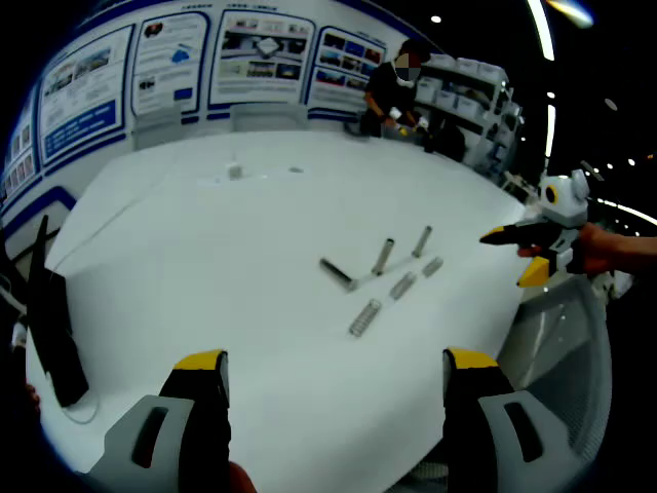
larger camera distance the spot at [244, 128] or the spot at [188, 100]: The spot at [188, 100]
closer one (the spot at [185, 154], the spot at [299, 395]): The spot at [299, 395]
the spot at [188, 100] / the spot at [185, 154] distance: 56.8in
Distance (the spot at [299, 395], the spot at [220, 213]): 12.6in
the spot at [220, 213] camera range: 13.7in
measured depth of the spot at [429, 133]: 55.1in
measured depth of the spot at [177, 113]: 46.2in
